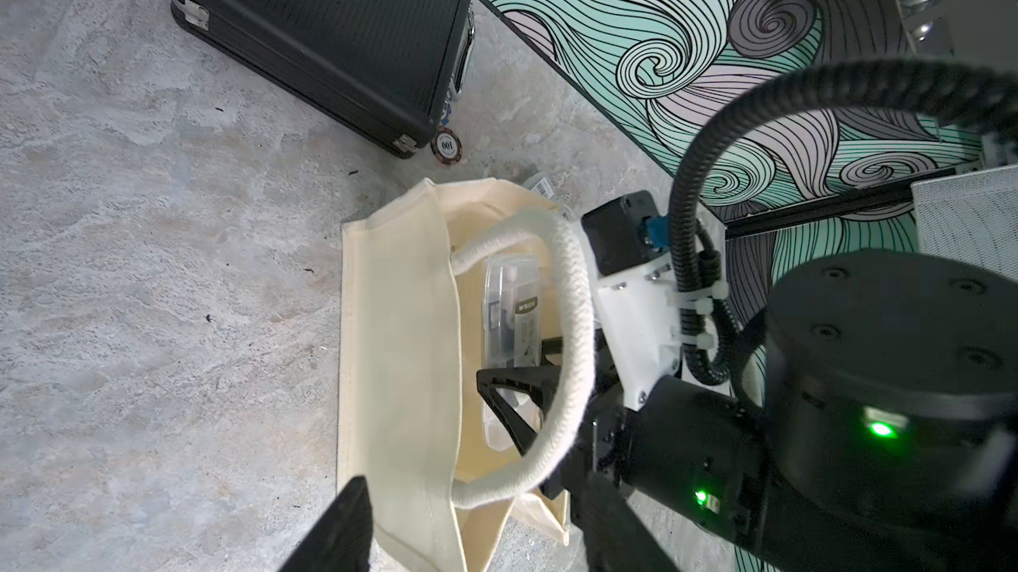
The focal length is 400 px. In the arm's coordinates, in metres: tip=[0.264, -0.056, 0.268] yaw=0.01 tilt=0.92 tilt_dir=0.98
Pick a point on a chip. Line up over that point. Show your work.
Chip: at (449, 145)
Where the gripper would land: (271, 406)
Offset right in the picture ~ 0.155 m
Offset up in the picture ~ 0.255 m
Picture right, in the arm's axes = (cos(yaw), sin(yaw)) = (cos(0.01), sin(0.01)) = (1.000, 0.010)
Picture up, in the arm's axes = (-sin(yaw), cos(yaw)) = (-0.010, 1.000)
Move = offset right * picture right + offset up * picture up = 0.155 * (1.000, 0.010) + 0.255 * (-0.010, 1.000) = (0.152, 0.257) m
Goal = tip + move = (0.264, -0.056) + (0.152, 0.257) = (0.416, 0.201) m
Length of the move = sqrt(0.152**2 + 0.257**2) = 0.299 m
Lined up before moving (within 0.02 m)? 0.299 >= 0.02, so no
